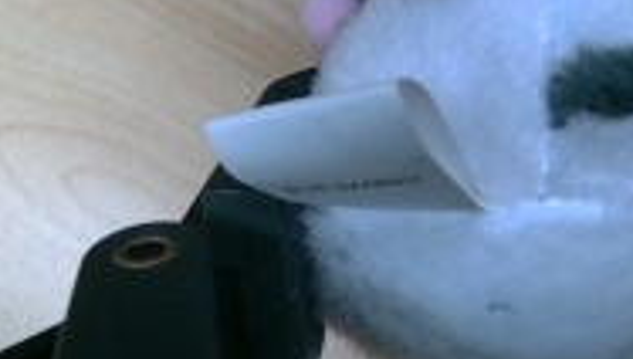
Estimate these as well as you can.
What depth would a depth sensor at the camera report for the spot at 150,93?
7.7 inches.
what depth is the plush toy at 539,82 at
2.1 inches.
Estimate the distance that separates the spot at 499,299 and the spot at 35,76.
6.6 inches.
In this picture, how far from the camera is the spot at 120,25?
7.8 inches.
